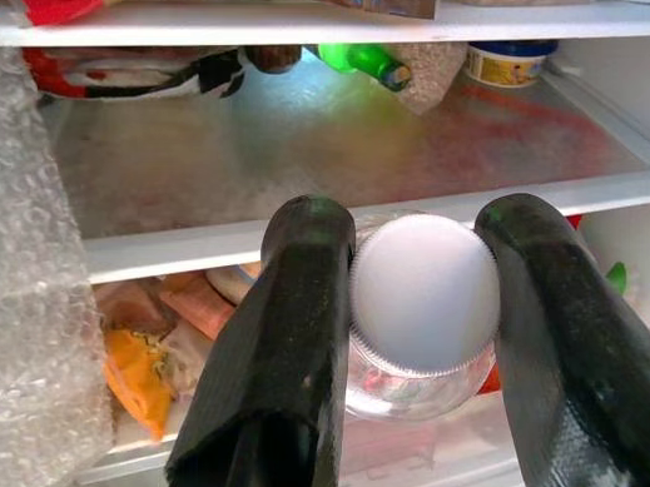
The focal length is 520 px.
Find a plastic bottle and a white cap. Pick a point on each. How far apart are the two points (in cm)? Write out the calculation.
Plastic bottle: at (368, 59), depth ≈ 53.5 cm
White cap: at (423, 274), depth ≈ 8.7 cm
Gap across the image ≈ 16.4 cm
Depth gap = 53.5 - 8.7 = 44.8 cm
Straight-line distance = sqrt(gap across the image^2 + depth gap^2) = sqrt(16.4^2 + 44.8^2) = 47.7 cm
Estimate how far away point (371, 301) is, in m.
0.085
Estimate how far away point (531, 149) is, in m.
0.474
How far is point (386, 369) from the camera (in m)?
0.084
